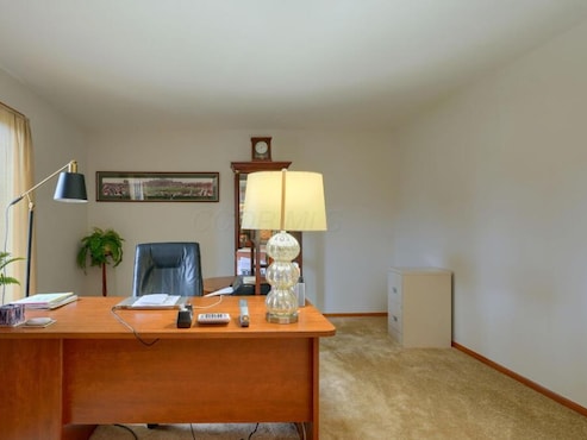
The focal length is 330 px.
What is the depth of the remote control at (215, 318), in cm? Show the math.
Edges: (197, 318), (230, 318)
Real span across the line of sight ≈ 15.2 cm
Span in pixels = 230 - 197 = 33 px
Depth = focal length · real span / span in pixels = 330 · 15.2 / 33 = 152.0 cm
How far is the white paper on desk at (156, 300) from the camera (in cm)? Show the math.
Edges: (135, 300), (179, 300)
Real span across the line of sight ≈ 24.4 cm
Span in pixels = 179 - 135 = 44 px
Depth = focal length · real span / span in pixels = 330 · 24.4 / 44 = 183.0 cm
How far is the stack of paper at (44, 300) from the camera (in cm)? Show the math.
Edges: (10, 303), (77, 300)
Real span across the line of sight ≈ 35.8 cm
Span in pixels = √((77 - 10)² + (303 - 300)²) = 67 px
Depth = focal length · real span / span in pixels = 330 · 35.8 / 67 = 176.3 cm
